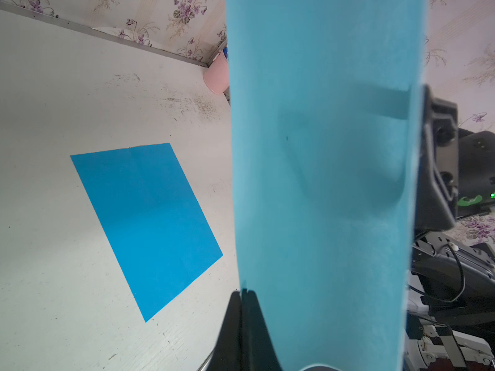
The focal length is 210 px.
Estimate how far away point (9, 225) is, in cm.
28.1
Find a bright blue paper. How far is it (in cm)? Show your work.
Location: (164, 245)
Endpoints: (120, 149), (184, 289)
Size in pixels = sqrt((184 - 120)^2 + (289 - 149)^2) = 154 px
Real size: about 29.8 cm
Distance = focal length * real size / size in pixels = 210 * 29.8 / 154 = 40.6 cm
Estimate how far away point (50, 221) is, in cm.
31.4
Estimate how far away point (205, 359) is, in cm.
39.5
